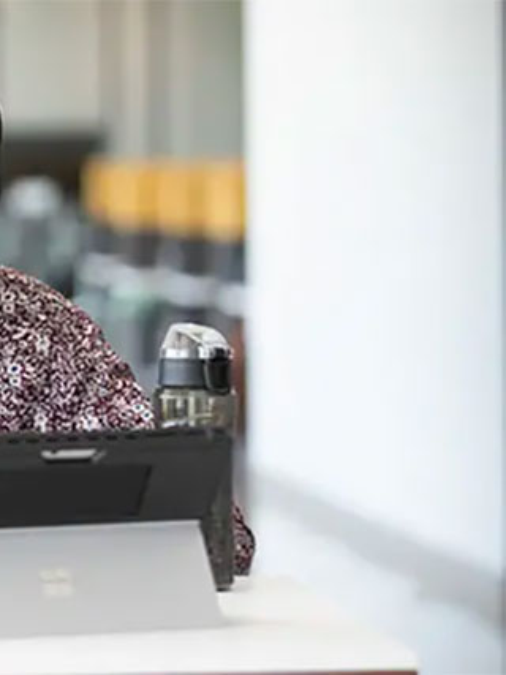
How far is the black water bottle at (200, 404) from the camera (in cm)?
299.8
